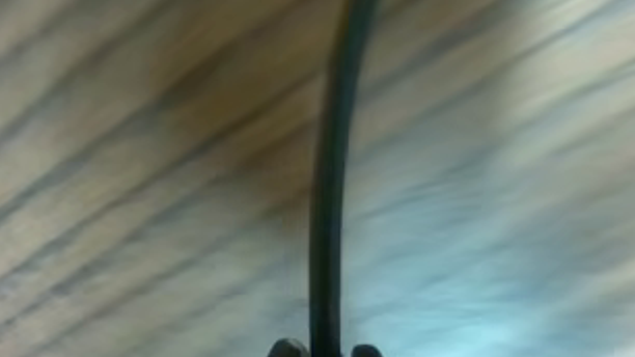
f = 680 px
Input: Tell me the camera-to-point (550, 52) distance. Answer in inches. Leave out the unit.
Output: 4.1
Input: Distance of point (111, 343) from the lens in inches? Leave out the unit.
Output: 4.9
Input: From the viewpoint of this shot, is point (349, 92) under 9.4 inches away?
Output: Yes
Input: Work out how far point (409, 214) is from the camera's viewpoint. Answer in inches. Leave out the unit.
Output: 4.6
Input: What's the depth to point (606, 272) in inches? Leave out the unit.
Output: 4.8
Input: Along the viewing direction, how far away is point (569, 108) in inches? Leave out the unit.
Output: 4.3
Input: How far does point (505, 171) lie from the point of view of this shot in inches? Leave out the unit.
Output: 4.5
